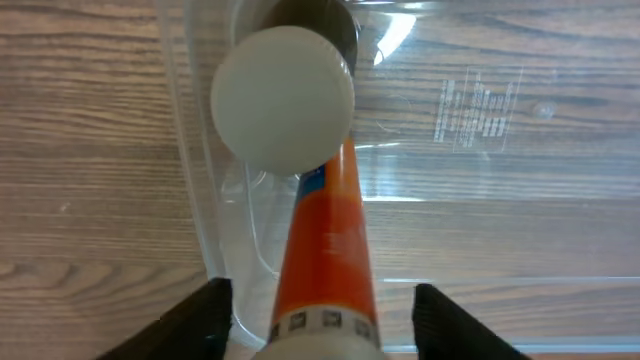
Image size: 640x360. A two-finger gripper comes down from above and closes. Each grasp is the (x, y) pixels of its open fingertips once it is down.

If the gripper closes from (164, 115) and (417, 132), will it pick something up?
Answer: Yes

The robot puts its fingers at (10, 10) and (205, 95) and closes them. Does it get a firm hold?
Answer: No

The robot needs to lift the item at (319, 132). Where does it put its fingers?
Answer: [[206, 40], [372, 123]]

